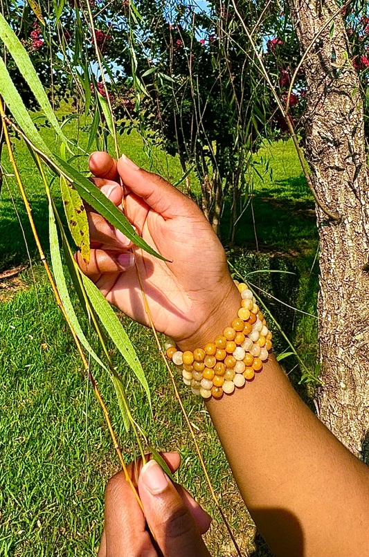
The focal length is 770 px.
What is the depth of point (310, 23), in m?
0.77
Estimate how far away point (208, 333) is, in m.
0.58
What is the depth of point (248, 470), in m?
0.56
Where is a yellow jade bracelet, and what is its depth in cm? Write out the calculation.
Position in the image: (226, 352)
Opposite edges: (191, 387), (263, 317)
Apparent size = sqrt((263 - 191)**2 + (387 - 317)**2) = 100 px
Physical size ~ 7.4 cm
Depth = focal length * physical size / apparent size = 770 * 7.4 / 100 = 57.0 cm
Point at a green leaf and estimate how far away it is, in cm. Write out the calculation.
Position in the image: (64, 285)
Opposite edges: (50, 202), (104, 368)
Apparent size = sqrt((104 - 50)**2 + (368 - 202)**2) = 175 px
Physical size ~ 9.3 cm
Depth = focal length * physical size / apparent size = 770 * 9.3 / 175 = 40.9 cm
